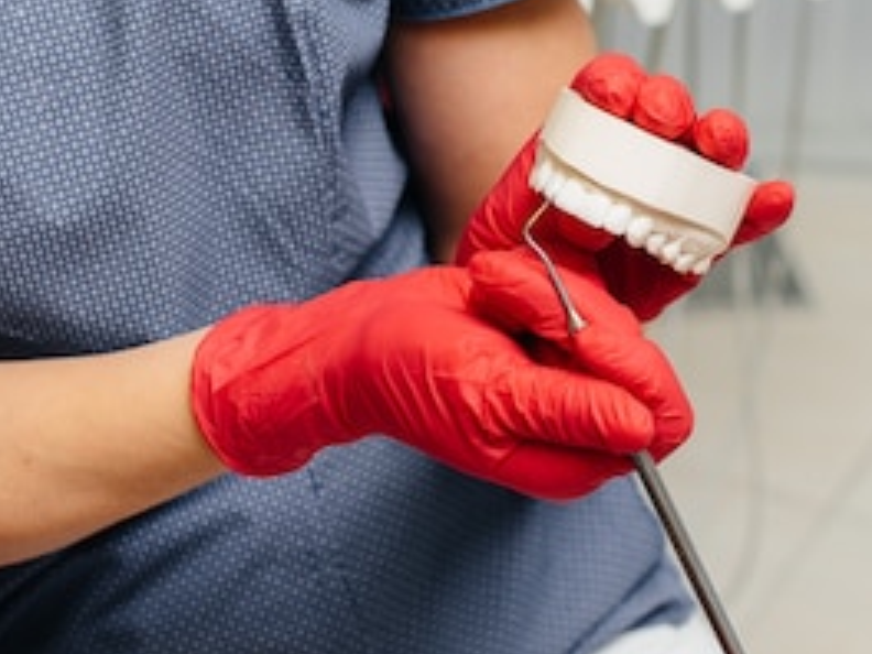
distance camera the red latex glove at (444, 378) Around 43.9 in.
